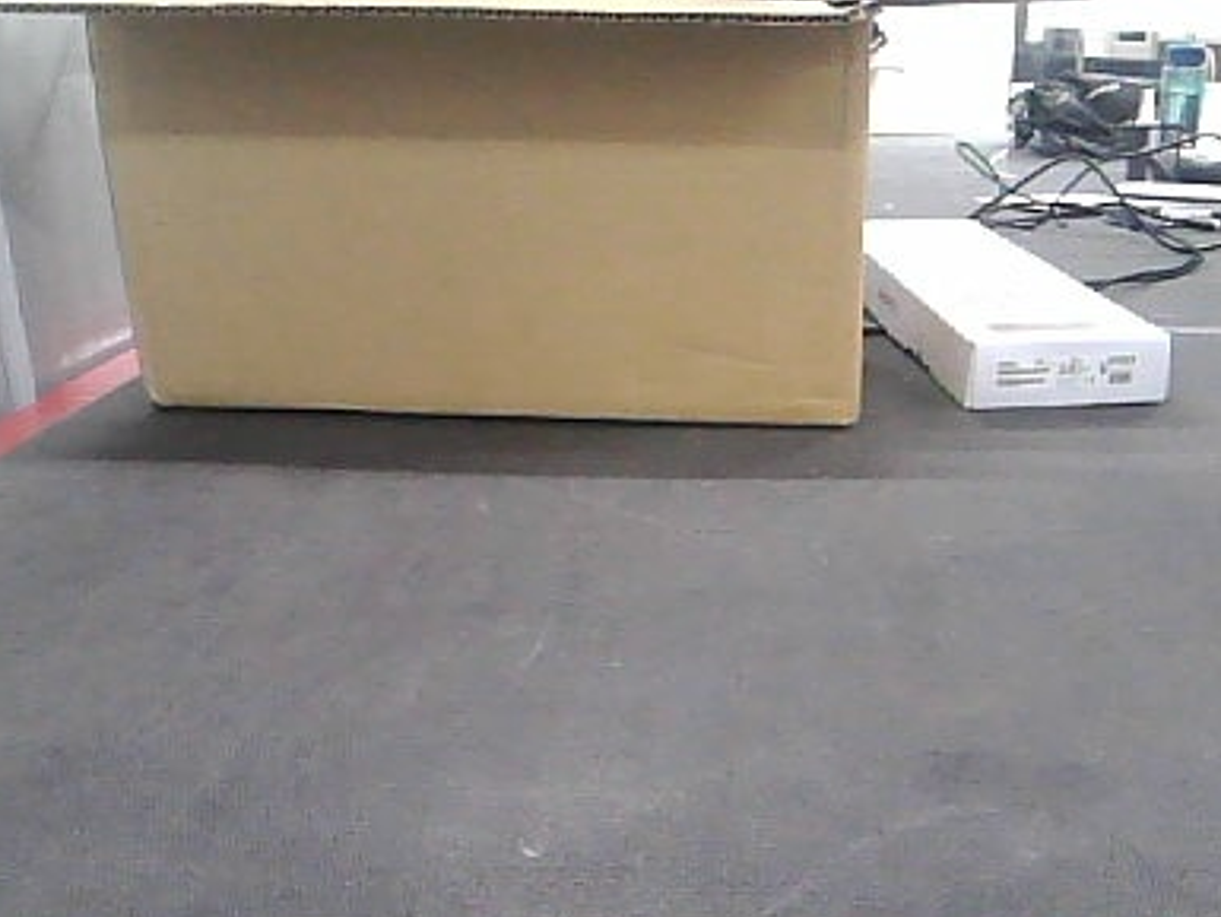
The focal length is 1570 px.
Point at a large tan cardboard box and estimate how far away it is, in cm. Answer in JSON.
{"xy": [436, 204], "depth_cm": 82.6}
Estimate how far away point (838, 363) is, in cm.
106.0
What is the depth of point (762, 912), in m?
0.436
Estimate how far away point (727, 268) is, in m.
1.034
